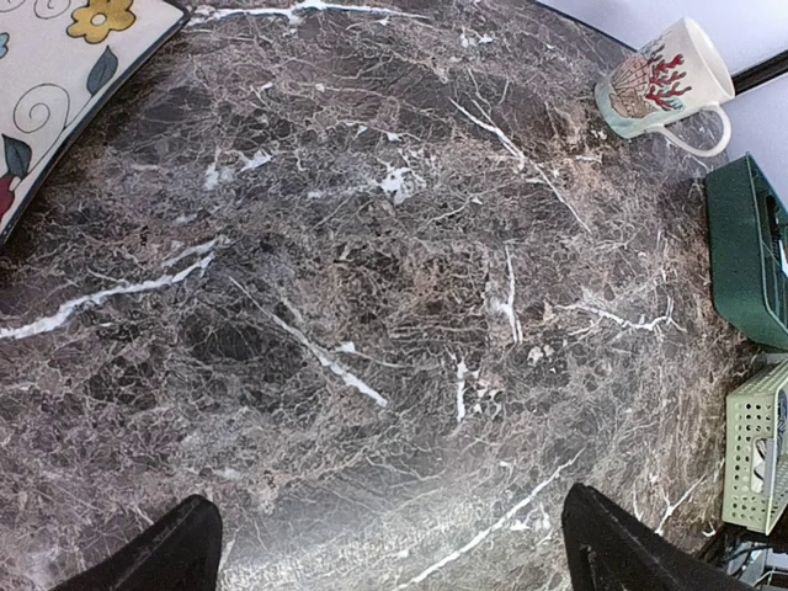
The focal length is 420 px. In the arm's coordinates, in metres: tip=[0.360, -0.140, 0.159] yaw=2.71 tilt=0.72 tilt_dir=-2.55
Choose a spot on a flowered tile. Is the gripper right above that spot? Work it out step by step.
Flowered tile: at (69, 52)
Going straight down, the gripper lands at: (283, 439)
Offset right in the image ≈ -0.161 m
Offset up in the image ≈ 0.227 m
Image right, in the arm's axes = (cos(yaw), sin(yaw)) = (cos(2.71), sin(2.71)) = (-0.908, 0.418)
Image up, in the arm's axes = (-sin(yaw), cos(yaw)) = (-0.418, -0.908)
Move = offset right · image right + offset up · image up = -0.161 · (-0.908, 0.418) + 0.227 · (-0.418, -0.908) = (0.051, -0.273) m
Goal = tip + move = (0.360, -0.140) + (0.051, -0.273) = (0.411, -0.413) m
Distance to move = √(0.051² + (-0.273)²) = 0.278 m
Lined up (within 0.02 m)? 0.278 ≥ 0.02, so no
